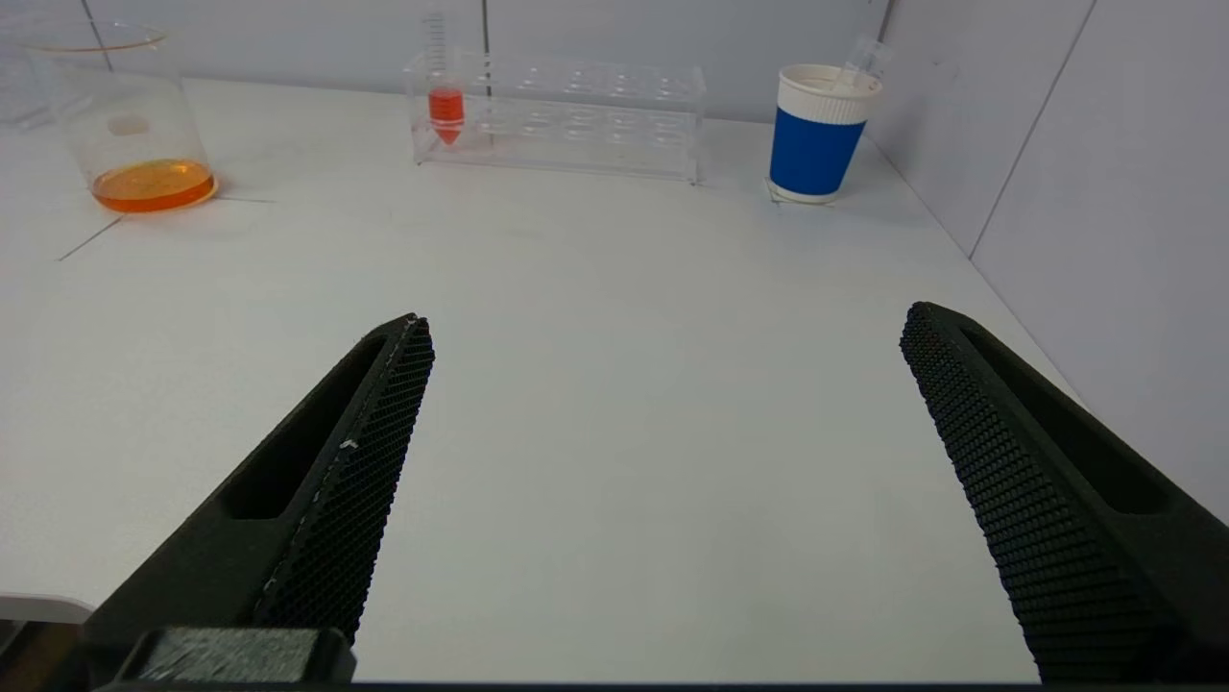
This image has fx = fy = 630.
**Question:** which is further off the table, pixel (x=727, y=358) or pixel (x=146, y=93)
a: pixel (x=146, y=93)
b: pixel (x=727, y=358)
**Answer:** a

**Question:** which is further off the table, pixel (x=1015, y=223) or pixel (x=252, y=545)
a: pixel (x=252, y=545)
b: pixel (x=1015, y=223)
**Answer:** a

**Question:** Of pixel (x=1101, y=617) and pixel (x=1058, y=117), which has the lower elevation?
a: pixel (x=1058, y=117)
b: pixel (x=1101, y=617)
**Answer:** a

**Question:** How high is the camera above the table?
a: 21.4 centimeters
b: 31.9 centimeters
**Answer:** a

